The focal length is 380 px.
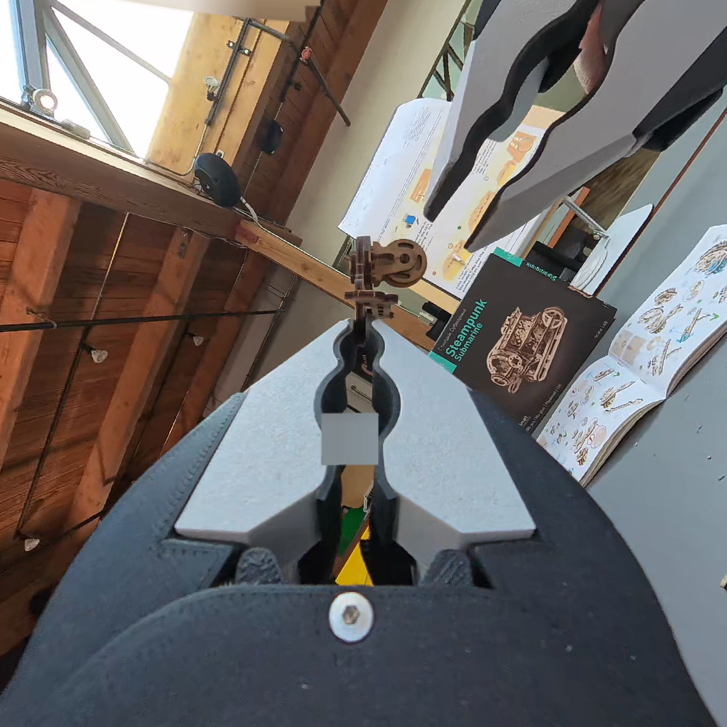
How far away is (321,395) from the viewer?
0.095 m

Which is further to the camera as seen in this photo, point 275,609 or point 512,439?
point 512,439

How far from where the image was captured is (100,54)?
109.88 inches

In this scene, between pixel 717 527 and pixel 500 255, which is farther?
pixel 500 255

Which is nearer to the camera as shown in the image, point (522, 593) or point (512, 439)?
point (522, 593)

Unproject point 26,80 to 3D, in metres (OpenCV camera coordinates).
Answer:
(-2.224, -1.866, 2.437)

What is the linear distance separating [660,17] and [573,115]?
0.033 m

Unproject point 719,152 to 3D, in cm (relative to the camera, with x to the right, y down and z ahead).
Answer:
(42.4, -25.1, 44.0)

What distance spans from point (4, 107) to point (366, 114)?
10.553 feet

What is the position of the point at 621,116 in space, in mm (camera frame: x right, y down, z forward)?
(86, -82, 123)

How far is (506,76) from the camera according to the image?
0.135m

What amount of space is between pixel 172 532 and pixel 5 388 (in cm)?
349.5

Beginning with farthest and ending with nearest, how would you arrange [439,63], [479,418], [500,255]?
1. [439,63]
2. [500,255]
3. [479,418]

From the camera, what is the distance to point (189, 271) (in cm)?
346.3

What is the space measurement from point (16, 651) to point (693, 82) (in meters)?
6.020

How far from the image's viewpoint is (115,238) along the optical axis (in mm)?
2921

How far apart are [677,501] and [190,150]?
398.5 cm

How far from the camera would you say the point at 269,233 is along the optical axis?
3209 mm

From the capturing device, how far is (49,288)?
2.394m

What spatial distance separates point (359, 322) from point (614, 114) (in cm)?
11.0

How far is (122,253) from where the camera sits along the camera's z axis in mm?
3067

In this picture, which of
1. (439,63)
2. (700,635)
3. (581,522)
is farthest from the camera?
(439,63)

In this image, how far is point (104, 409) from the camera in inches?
153.43
